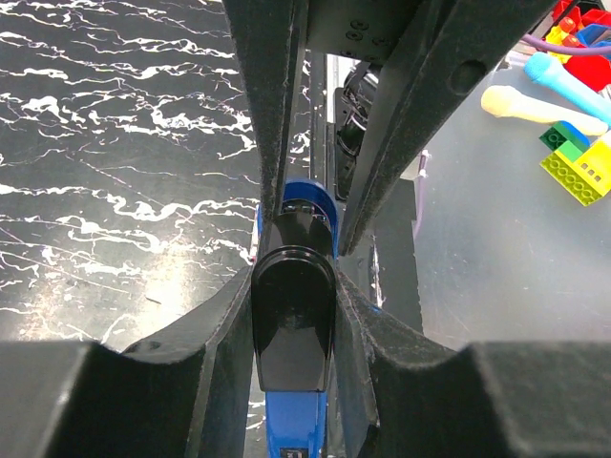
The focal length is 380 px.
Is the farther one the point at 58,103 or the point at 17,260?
the point at 58,103

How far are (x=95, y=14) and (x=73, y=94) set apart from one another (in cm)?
15.7

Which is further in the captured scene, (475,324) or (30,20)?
(30,20)

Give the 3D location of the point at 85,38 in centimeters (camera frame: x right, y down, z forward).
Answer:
(-30.4, -27.6, 52.7)

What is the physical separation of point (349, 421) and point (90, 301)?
1.221ft

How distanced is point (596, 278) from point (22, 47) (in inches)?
34.05

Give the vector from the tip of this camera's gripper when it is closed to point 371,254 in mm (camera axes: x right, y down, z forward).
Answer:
(95, 10, 327)

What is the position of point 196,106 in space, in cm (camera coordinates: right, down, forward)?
(-14.2, -17.4, 51.6)

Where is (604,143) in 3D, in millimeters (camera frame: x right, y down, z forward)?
(503, -145, 607)

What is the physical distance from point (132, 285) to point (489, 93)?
1.992 ft

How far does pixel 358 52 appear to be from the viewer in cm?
14.2

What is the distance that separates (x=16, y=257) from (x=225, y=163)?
0.830 feet

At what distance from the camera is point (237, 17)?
0.091 meters

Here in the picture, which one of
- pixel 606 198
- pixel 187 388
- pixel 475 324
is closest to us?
pixel 187 388

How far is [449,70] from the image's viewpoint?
9.4 cm

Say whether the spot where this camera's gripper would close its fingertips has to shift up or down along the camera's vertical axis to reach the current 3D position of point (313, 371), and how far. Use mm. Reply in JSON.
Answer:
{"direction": "down", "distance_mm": 32}

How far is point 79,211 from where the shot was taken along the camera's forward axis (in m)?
0.424

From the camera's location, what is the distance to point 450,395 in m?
0.043

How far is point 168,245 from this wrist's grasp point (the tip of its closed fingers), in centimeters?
31.5

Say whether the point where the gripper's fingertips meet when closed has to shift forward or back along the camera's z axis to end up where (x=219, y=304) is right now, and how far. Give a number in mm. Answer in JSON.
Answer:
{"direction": "back", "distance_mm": 48}

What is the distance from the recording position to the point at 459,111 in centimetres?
61.7

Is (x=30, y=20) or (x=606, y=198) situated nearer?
(x=30, y=20)

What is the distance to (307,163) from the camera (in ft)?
1.689

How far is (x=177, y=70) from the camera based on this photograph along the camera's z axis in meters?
0.536

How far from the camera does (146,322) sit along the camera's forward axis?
38.9cm

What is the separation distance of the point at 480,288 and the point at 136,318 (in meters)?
0.420

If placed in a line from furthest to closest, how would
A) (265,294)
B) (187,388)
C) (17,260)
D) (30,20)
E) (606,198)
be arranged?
(606,198) > (30,20) > (17,260) > (265,294) > (187,388)
